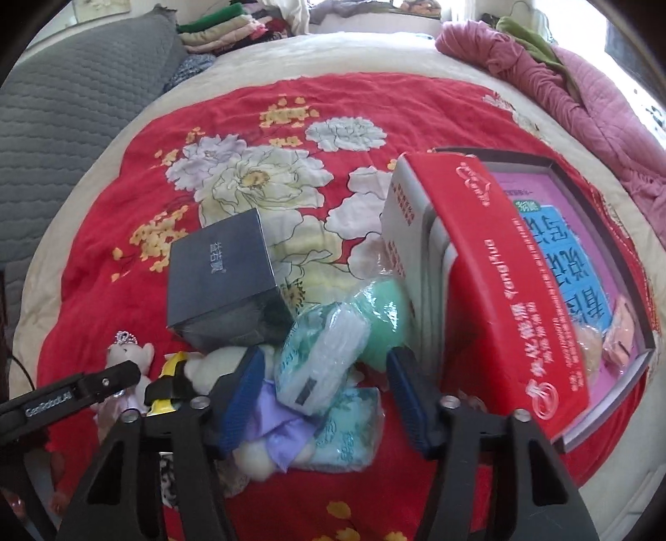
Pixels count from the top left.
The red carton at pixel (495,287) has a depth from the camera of 10 cm.
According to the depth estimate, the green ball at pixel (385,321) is 14 cm from the camera.
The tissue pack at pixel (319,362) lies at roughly 10 cm from the camera.
